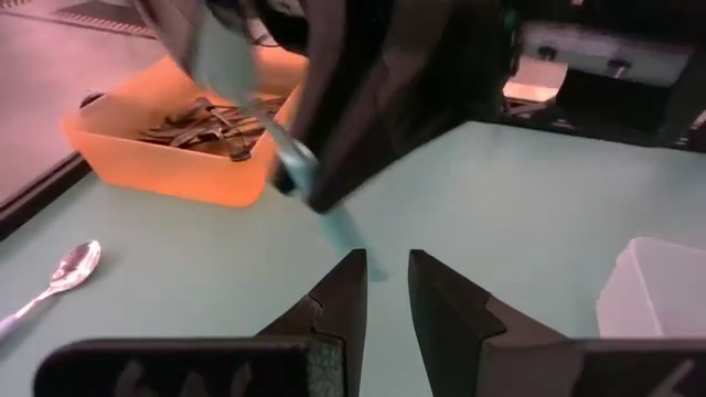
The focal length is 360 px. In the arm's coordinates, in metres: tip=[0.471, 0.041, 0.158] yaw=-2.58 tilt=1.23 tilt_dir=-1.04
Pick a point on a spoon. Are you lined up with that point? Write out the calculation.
Spoon: at (77, 265)
Going straight down, the gripper lands: below the picture
Offset right in the picture ≈ -0.219 m
Offset up in the picture ≈ 0.110 m
Picture right, in the arm's axes = (cos(yaw), sin(yaw)) = (cos(-2.58), sin(-2.58)) = (-0.846, -0.533)
Picture up, in the arm's axes = (-sin(yaw), cos(yaw)) = (0.533, -0.846)
Move = offset right × picture right + offset up × picture up = -0.219 × (-0.846, -0.533) + 0.110 × (0.533, -0.846) = (0.244, 0.024) m
Target = tip + move = (0.471, 0.041) + (0.244, 0.024) = (0.715, 0.065) m
Length of the move = √(0.244² + 0.024²) = 0.245 m
Lined up (within 0.02 m)? 0.245 ≥ 0.02, so no
